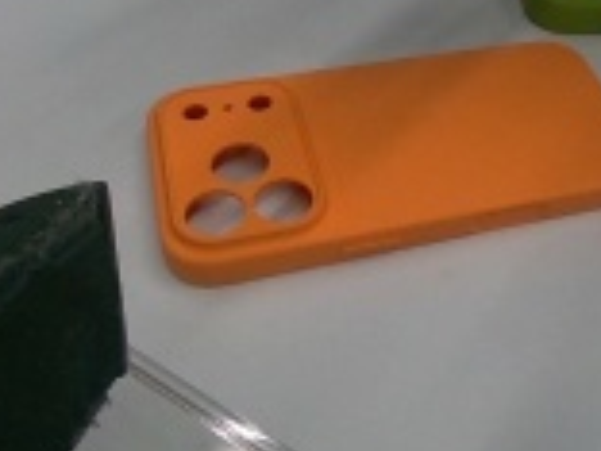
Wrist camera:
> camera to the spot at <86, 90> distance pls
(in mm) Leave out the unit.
303
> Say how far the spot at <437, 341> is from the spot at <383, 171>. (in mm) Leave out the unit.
56
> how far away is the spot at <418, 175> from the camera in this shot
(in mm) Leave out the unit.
255
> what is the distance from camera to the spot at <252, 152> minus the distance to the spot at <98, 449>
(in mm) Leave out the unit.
48
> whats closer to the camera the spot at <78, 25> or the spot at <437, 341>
spot at <437, 341>
